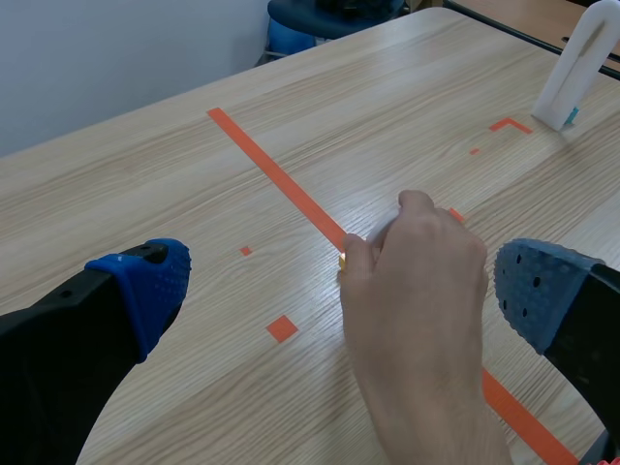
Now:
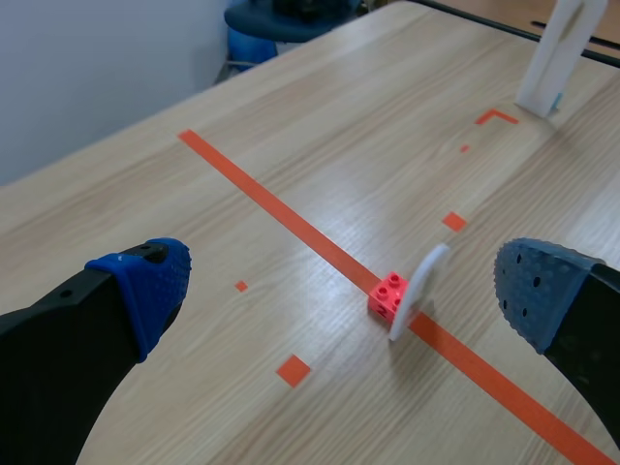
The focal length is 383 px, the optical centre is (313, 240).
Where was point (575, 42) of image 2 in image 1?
[594, 59]
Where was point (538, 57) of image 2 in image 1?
[556, 71]
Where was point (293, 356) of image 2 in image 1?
[283, 317]
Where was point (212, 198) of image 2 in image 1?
[231, 170]
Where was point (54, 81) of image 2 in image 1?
[101, 54]
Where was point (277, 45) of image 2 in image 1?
[317, 40]
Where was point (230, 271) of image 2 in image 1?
[237, 237]
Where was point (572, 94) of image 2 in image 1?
[590, 111]
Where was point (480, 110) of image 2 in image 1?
[496, 118]
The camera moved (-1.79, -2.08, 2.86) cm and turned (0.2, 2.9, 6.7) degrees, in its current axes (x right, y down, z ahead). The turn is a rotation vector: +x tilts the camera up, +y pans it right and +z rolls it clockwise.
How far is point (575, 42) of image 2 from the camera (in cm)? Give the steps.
Same point in image 1: (594, 59)
Lens distortion: small
Corrected for the turn = (594, 59) rotated by (-0.2, -2.9, -6.7) degrees = (543, 37)
Disparity in x = 543 - 575 = -32 px
Pixels from centre = 543 - 313 = 230 px
Depth = (focal length · move right - pixels from centre · move ahead) / disparity = (383 · (-1.79) - 230 · 2.86) / (-32) = (-685.57 - 657.8) / (-32) = -1343.37 / (-32) = 42.0 cm
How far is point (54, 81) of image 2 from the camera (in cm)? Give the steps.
Same point in image 1: (101, 54)
Lens distortion: small
Corrected for the turn = (101, 54) rotated by (-0.2, -2.9, -6.7) degrees = (54, 78)
Disparity in y = 78 - 81 = -3 px, too small to triangulate
Depth ≈ 95.3 cm
